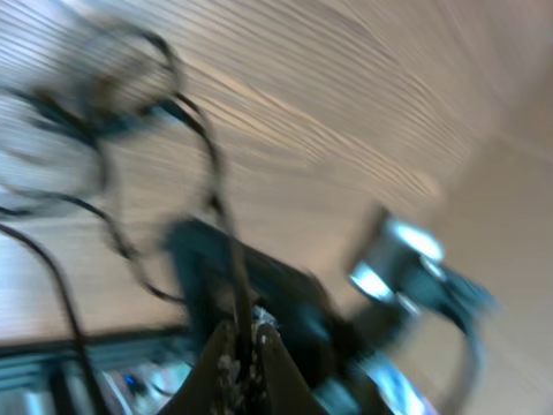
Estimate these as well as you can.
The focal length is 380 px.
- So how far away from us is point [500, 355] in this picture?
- About 854 millimetres.
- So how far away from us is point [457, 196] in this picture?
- About 946 millimetres.
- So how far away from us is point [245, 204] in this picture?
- About 509 millimetres.
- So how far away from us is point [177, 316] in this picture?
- About 562 millimetres.
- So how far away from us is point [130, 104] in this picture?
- About 330 millimetres.
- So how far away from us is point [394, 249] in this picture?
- About 177 millimetres.
